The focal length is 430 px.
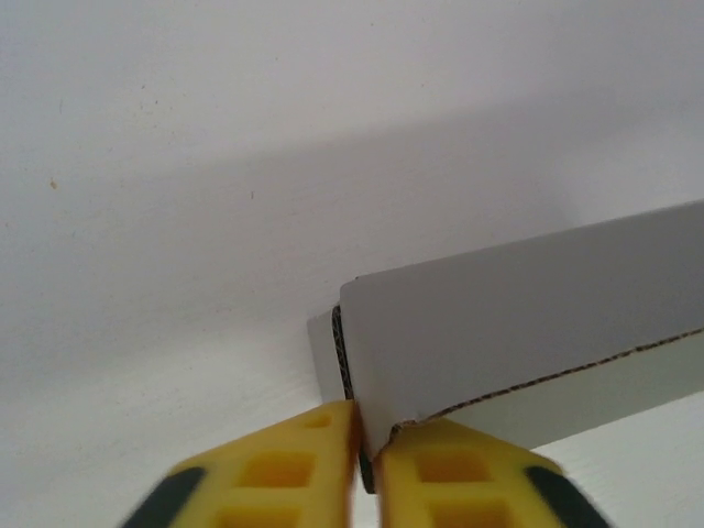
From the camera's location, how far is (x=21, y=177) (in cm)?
18.1

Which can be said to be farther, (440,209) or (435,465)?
(440,209)

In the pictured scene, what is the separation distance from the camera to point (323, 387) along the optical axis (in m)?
0.188

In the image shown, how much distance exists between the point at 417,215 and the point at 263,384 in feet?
0.343

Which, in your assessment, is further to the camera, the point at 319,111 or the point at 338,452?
the point at 319,111

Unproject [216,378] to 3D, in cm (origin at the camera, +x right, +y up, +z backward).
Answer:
(-5.6, -4.8, -18.1)

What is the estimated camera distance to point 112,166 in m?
0.187

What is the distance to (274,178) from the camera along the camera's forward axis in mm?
198

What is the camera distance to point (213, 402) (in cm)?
18.0

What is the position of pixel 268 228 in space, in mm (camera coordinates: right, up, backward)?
(-36, 16, -194)

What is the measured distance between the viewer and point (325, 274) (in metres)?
0.195

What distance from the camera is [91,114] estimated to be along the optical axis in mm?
189

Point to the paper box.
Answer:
(517, 319)

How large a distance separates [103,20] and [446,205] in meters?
0.181

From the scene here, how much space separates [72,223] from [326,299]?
11.3 cm

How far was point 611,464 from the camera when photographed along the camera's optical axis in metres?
0.203

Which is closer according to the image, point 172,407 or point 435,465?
point 435,465

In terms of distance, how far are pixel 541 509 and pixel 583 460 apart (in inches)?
7.17
